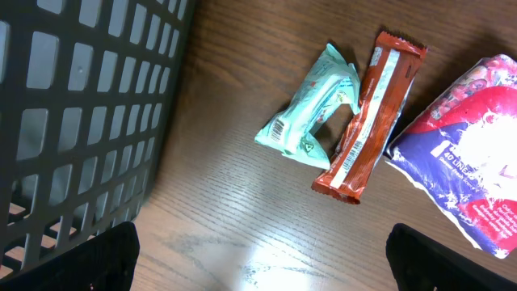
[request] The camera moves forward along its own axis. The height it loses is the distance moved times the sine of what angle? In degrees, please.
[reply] 78
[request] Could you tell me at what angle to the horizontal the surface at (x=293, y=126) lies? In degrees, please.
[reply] 24
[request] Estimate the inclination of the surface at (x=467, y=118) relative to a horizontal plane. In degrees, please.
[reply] 8
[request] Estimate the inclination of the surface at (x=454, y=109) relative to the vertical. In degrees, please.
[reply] 61
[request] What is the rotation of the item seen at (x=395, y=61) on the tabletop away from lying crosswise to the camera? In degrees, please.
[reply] 68
